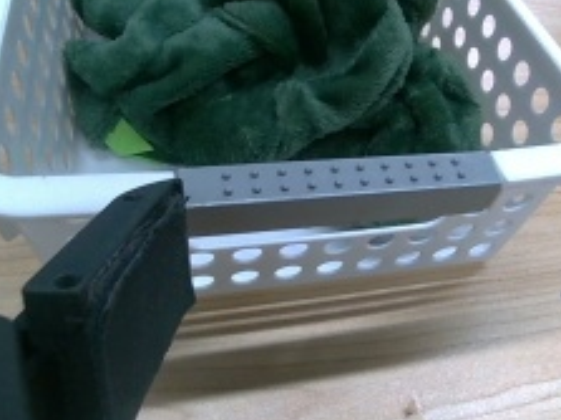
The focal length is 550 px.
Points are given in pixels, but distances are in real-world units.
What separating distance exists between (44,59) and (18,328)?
141 millimetres

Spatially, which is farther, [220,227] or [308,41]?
[308,41]

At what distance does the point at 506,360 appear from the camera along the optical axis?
18.5 centimetres

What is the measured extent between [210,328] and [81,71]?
0.101 metres

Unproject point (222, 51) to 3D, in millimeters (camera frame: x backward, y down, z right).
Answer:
(-186, -54, -19)

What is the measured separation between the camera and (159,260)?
0.285 ft

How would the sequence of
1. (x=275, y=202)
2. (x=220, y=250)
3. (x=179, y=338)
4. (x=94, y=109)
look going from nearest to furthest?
(x=275, y=202), (x=220, y=250), (x=179, y=338), (x=94, y=109)

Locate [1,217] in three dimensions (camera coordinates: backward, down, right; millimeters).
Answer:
(-119, 1, -58)

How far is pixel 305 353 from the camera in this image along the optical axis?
0.182 metres

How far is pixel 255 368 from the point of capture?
178mm

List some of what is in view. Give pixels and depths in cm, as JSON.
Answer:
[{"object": "cloth", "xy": [283, 31], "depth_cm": 18.8}]

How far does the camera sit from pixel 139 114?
191 mm

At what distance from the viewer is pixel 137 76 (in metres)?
0.187

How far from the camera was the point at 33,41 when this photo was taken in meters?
0.176

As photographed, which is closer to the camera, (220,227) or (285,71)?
(220,227)

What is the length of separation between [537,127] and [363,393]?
106 mm

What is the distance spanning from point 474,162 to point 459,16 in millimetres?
110

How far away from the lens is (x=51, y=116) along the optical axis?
18.4 centimetres
